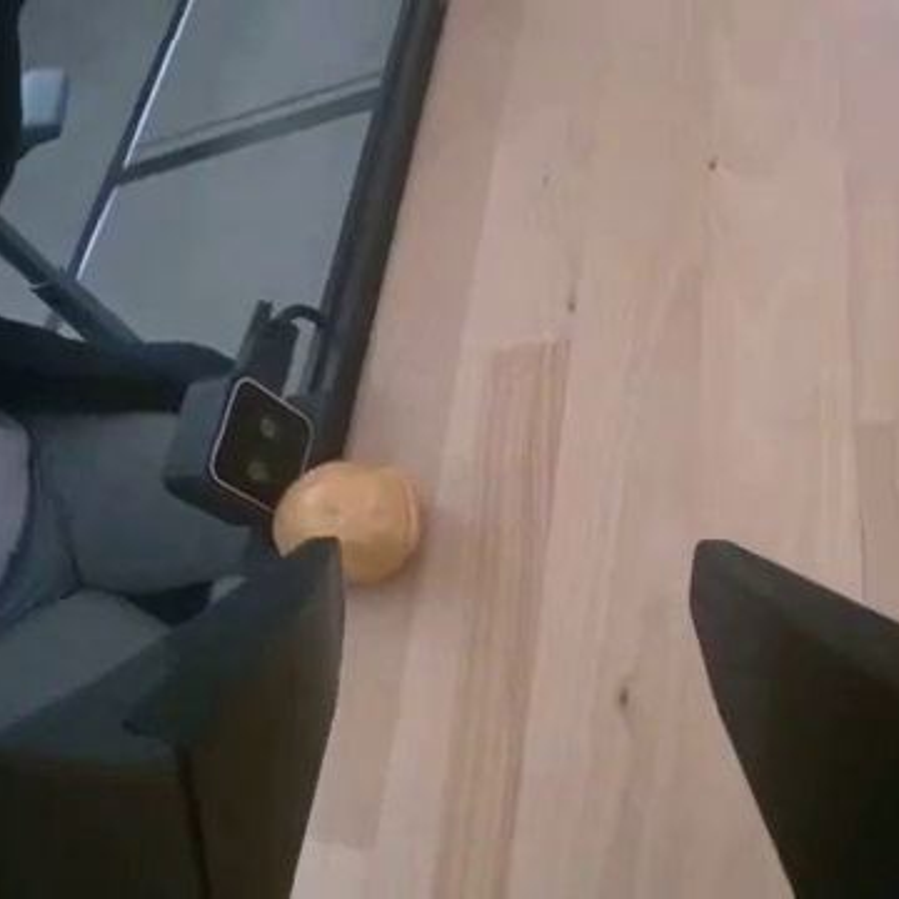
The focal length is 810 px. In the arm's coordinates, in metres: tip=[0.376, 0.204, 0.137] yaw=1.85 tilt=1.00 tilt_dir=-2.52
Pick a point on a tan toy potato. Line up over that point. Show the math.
Tan toy potato: pixel (350, 503)
Spot straight below the gripper: (747, 767)
Error right in the picture ≈ -0.107 m
Error up in the picture ≈ 0.088 m
Picture right, in the arm's axes = (cos(yaw), sin(yaw)) = (cos(1.85), sin(1.85)) = (-0.276, 0.961)
Picture up, in the arm's axes = (-sin(yaw), cos(yaw)) = (-0.961, -0.276)
Move = error right × picture right + error up × picture up = -0.107 × (-0.276, 0.961) + 0.088 × (-0.961, -0.276) = (-0.055, -0.127) m
New position = tip + move = (0.376, 0.204) + (-0.055, -0.127) = (0.321, 0.077) m
Distance to move = √((-0.055)² + (-0.127)²) = 0.138 m
Lined up to begin with (within 0.02 m)? 0.138 ≥ 0.02, so no
